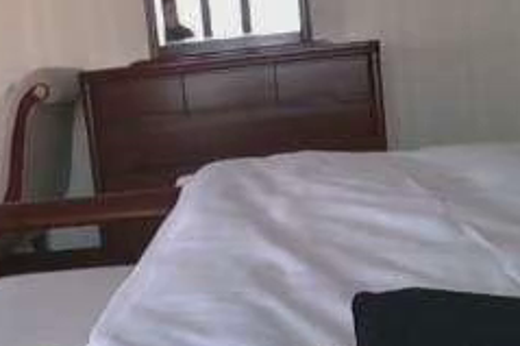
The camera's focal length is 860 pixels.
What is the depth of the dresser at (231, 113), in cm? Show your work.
Real size ≈ 114.3 cm
Endpoints: (89, 132), (380, 95)
Size in the image = sqrt((380 - 89)^2 + (132 - 95)^2) = 293 px
Distance from the camera = focal length * real size / size in the image = 860 * 114.3 / 293 = 335.5 cm
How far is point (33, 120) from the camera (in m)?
3.161
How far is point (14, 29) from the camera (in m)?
3.827
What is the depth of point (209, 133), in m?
3.356
